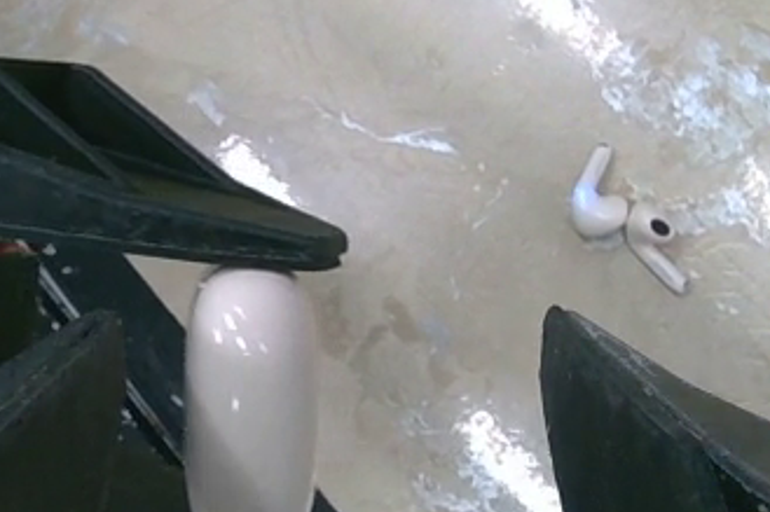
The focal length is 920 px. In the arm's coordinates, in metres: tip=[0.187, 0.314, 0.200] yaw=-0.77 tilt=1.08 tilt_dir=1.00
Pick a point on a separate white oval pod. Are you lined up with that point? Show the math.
Separate white oval pod: pixel (253, 335)
Spot straight below the gripper: (521, 353)
Error right in the picture ≈ -0.013 m
Error up in the picture ≈ -0.001 m
Picture right, in the arm's axes = (cos(yaw), sin(yaw)) = (cos(-0.77), sin(-0.77)) = (0.718, -0.696)
Picture up, in the arm's axes = (-sin(yaw), cos(yaw)) = (0.696, 0.718)
Move = error right × picture right + error up × picture up = -0.013 × (0.718, -0.696) + (-0.001) × (0.696, 0.718) = (-0.010, 0.008) m
New position = tip + move = (0.187, 0.314) + (-0.010, 0.008) = (0.177, 0.322) m
Distance to move = √((-0.010)² + 0.008²) = 0.013 m
Lined up (within 0.02 m)? 0.013 < 0.02, so yes
